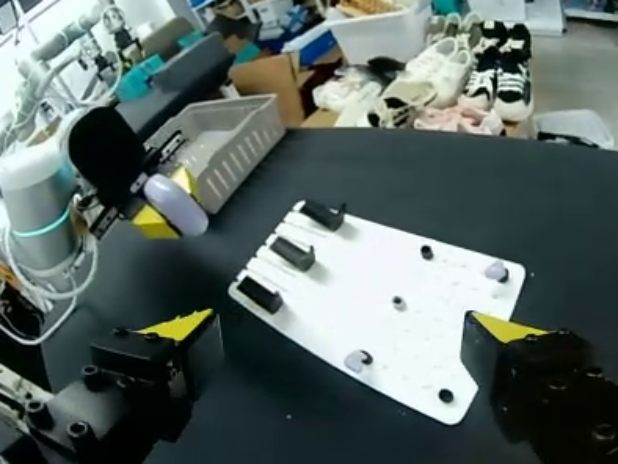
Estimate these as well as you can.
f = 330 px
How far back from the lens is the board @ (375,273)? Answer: Approx. 13.0 in
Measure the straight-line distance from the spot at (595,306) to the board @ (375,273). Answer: Approx. 8.8 in
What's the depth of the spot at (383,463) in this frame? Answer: Approx. 8.7 in
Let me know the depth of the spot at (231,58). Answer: Approx. 55.8 in
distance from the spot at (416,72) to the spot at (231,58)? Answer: Approx. 37.9 in
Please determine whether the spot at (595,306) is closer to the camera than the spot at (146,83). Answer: Yes
